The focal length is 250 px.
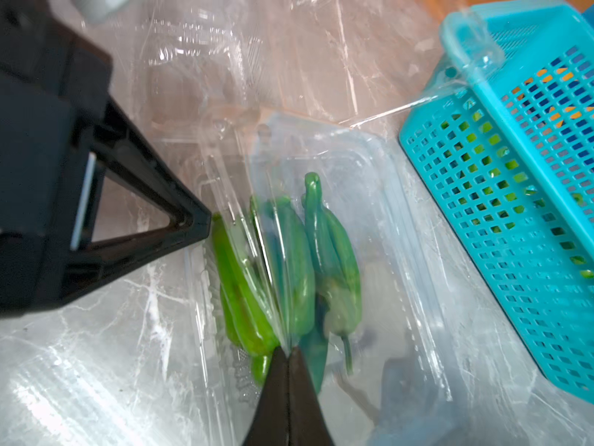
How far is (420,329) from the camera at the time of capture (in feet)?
0.744

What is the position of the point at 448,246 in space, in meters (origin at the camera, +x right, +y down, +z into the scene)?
(0.157, 0.023, 0.267)

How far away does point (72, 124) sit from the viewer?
60mm

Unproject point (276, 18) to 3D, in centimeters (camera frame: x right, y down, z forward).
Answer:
(-2.5, -22.5, 29.0)

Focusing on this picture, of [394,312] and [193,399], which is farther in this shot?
[394,312]

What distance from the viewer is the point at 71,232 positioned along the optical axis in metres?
0.067

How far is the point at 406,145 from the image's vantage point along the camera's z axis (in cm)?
27.5

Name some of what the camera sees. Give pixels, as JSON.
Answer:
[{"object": "clear container", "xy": [394, 216]}]

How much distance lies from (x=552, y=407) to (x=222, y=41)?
0.464m

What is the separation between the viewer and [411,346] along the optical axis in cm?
21.9

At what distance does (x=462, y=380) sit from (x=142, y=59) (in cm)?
38.8

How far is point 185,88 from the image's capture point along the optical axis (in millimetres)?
223

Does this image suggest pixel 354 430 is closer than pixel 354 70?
Yes

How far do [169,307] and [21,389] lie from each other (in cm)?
8.2

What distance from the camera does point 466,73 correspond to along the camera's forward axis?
179 mm

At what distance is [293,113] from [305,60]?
77mm

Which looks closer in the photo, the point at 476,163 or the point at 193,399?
the point at 193,399

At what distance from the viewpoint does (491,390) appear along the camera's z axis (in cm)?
23.2
